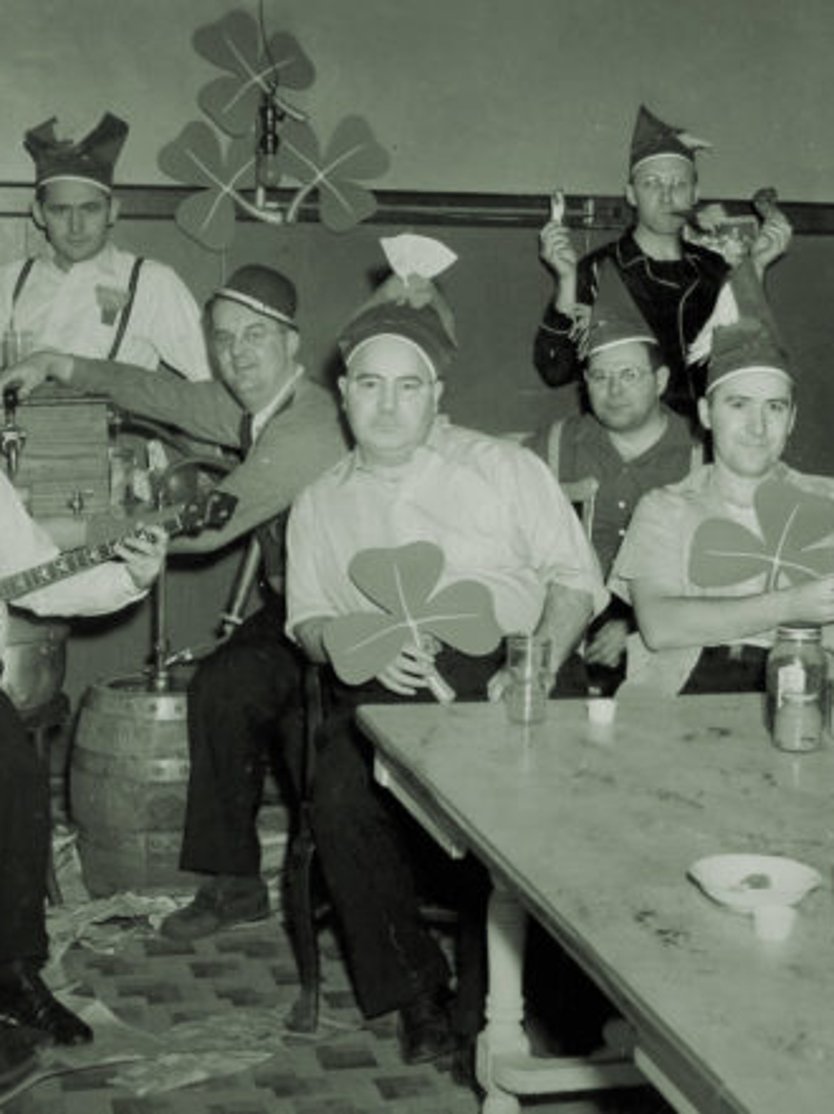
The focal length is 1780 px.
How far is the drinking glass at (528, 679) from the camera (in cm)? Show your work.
Edges: (533, 634), (524, 724)
Real size ≈ 15.7 cm
Apparent size = √((533 - 524)² + (724 - 634)²) = 90 px
Depth = focal length · real size / apparent size = 1780 · 15.7 / 90 = 310.5 cm
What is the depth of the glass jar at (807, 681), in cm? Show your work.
Edges: (781, 629), (775, 713)
Real size ≈ 14.1 cm
Apparent size = √((781 - 775)² + (713 - 629)²) = 84 px
Depth = focal length · real size / apparent size = 1780 · 14.1 / 84 = 298.8 cm
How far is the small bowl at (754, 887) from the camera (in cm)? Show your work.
Edges: (687, 876), (822, 877)
Real size ≈ 16.8 cm
Apparent size = √((822 - 687)² + (877 - 876)²) = 135 px
Depth = focal length · real size / apparent size = 1780 · 16.8 / 135 = 221.5 cm
